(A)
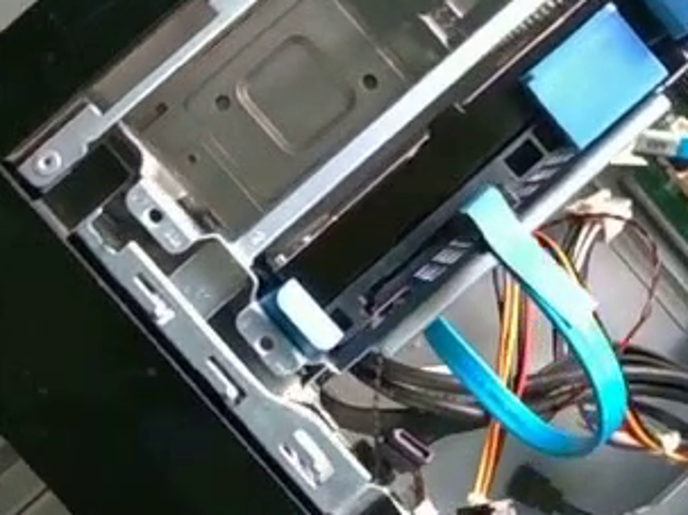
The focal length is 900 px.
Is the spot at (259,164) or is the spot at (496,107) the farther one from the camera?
As for the spot at (259,164) and the spot at (496,107), the farther away is the spot at (259,164).
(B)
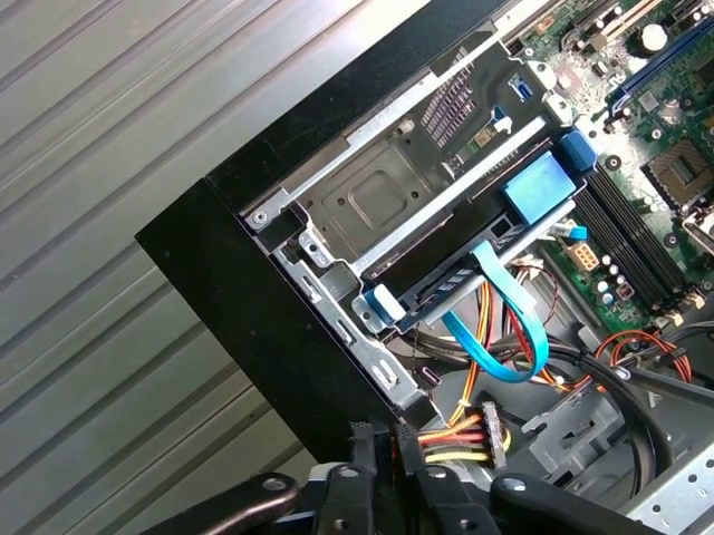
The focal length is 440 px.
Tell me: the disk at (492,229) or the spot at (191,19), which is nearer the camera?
Out of the disk at (492,229) and the spot at (191,19), closest to the camera is the disk at (492,229).
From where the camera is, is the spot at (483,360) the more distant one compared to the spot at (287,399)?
yep
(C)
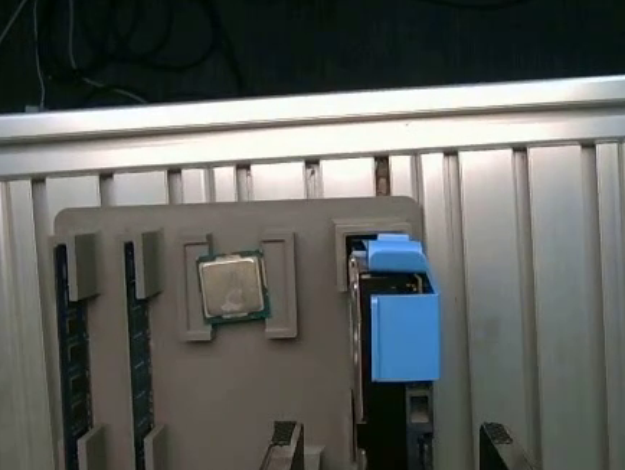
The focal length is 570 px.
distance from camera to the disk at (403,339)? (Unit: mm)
From the viewpoint of this photo, the disk at (403,339) is 169 mm away.
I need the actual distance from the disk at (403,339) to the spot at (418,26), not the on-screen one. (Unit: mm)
The 3D distance between the disk at (403,339) and the spot at (418,26) comes to 1066 mm.
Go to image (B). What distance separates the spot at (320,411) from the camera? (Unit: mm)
The spot at (320,411) appears at a camera distance of 171 mm.
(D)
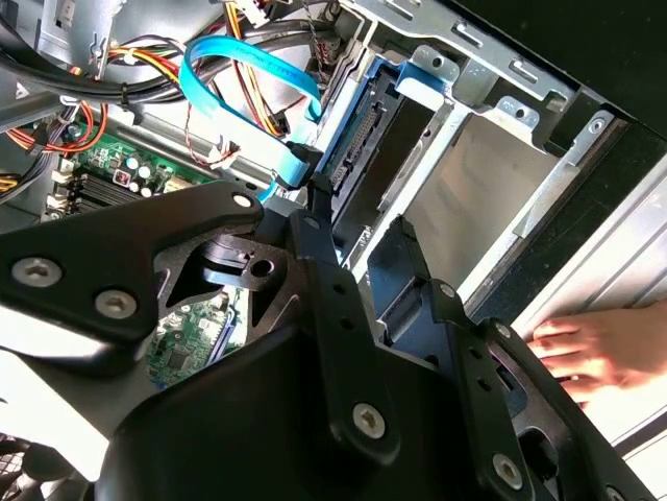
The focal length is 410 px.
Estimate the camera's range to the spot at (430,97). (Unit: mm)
The range from the camera to the spot at (430,97) is 138 mm.
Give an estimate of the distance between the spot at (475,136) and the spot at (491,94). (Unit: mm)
The Euclidean distance from the spot at (475,136) to the spot at (491,94) measures 119 mm.
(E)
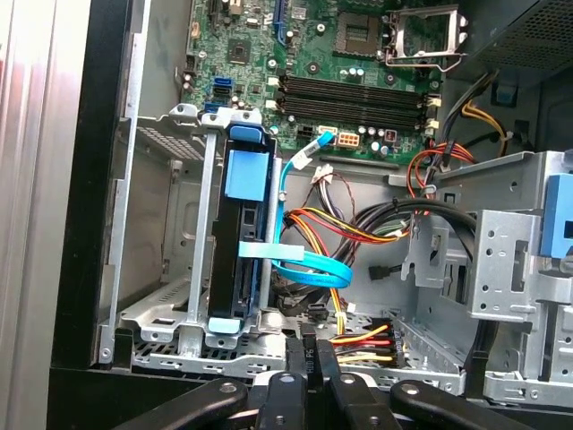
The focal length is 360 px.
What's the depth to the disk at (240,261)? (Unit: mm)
Measured from the camera, the disk at (240,261) is 200 mm away.
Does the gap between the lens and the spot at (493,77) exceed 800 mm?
nope
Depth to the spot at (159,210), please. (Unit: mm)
Looking through the camera, the spot at (159,210) is about 323 mm away.
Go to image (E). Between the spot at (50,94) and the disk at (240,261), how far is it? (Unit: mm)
As the crow flies, the disk at (240,261) to the spot at (50,94) is 299 mm.
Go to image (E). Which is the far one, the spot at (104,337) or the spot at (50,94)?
Ranking the spot at (104,337) and the spot at (50,94) by depth, the farther comes out as the spot at (50,94).
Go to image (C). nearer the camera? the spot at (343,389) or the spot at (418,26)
Between the spot at (343,389) and the spot at (418,26), the one closer to the camera is the spot at (343,389).
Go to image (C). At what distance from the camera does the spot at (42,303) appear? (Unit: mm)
The range from the camera to the spot at (42,303) is 344 mm.
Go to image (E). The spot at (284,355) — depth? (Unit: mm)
From the lens, the spot at (284,355) is about 191 mm away.
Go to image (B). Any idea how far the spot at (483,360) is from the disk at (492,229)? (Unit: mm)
A straight line from the spot at (483,360) to the disk at (492,229) would be 76 mm long.
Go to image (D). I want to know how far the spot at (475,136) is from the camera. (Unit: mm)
The range from the camera to the spot at (475,136) is 258 mm.
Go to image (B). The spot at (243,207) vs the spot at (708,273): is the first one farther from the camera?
nope
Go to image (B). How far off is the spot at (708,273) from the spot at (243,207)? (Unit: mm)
Straight-line distance, the spot at (243,207) to the spot at (708,273): 363 mm.
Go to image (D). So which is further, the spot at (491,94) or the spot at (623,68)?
Between the spot at (491,94) and the spot at (623,68), the greater distance from the camera belongs to the spot at (491,94).
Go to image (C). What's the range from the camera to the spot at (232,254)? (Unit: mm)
The estimated depth of the spot at (232,254) from the camera is 315 mm.
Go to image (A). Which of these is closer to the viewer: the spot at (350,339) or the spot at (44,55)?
Checking the spot at (350,339) against the spot at (44,55), the one with less depth is the spot at (44,55).
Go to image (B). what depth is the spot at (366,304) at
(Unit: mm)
The camera is separated from the spot at (366,304) by 186 mm.
